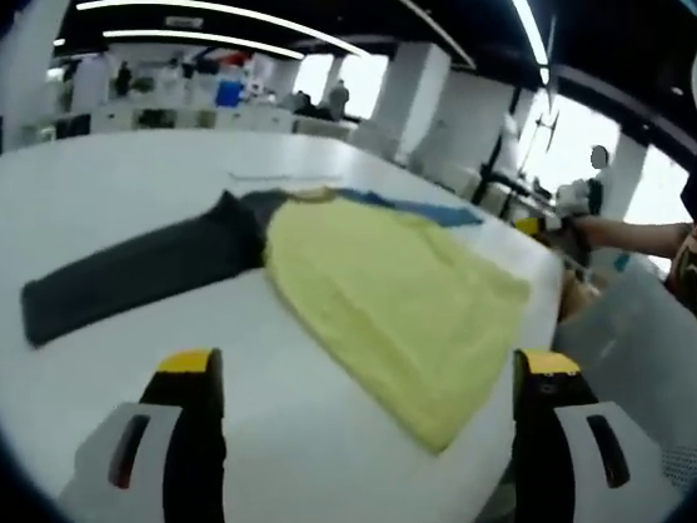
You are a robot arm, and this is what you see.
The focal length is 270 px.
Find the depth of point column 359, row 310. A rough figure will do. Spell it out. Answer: Twenty-six centimetres.
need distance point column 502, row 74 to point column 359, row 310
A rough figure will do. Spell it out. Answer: Five hundred nineteen centimetres.
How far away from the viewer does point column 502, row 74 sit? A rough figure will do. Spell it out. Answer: Three hundred twenty-two centimetres.
